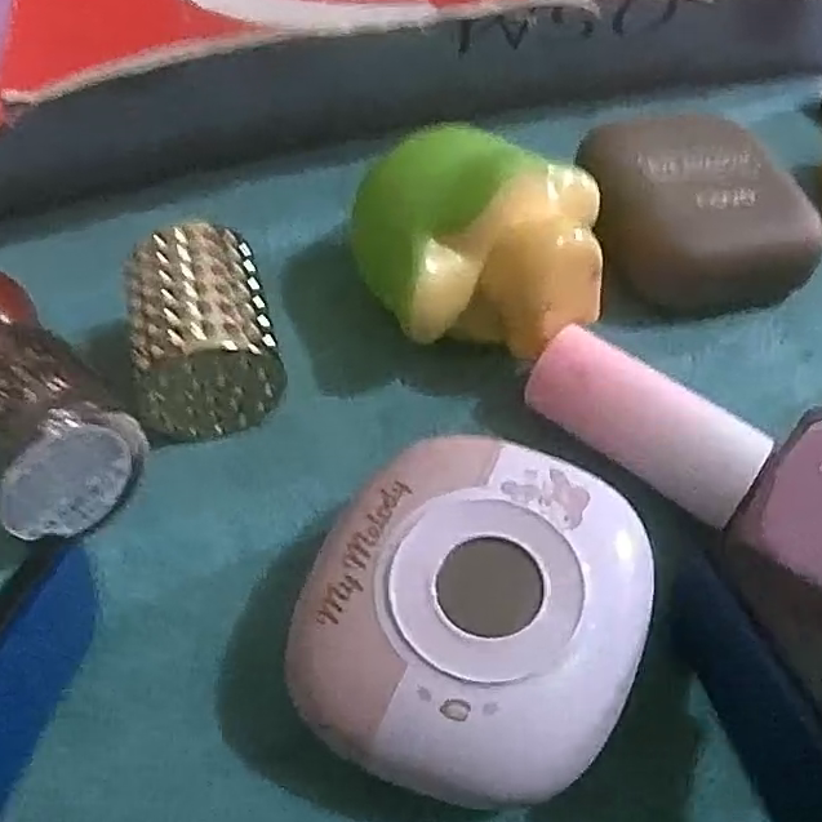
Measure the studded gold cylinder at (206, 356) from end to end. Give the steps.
Actual size ~ 3.8 cm
Opposite edges: (189, 222), (217, 437)
Size in pixels = sqrt((217 - 189)**2 + (437 - 222)**2) = 217 px
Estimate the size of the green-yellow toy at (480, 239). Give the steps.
Actual size ~ 4.5 cm
Opposite edges: (350, 219), (602, 259)
Size in pixels = sqrt((602 - 350)**2 + (259 - 219)**2) = 255 px
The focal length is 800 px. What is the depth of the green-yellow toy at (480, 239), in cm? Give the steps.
Distance from the camera = focal length * actual size / size in pixels = 800 * 4.5 / 255 = 14.1 cm
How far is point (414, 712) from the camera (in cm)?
8.6
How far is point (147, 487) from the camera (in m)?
0.13
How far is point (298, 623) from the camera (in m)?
0.10
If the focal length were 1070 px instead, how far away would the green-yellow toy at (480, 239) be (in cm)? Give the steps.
Distance from the camera = focal length * actual size / size in pixels = 1070 * 4.5 / 255 = 18.9 cm
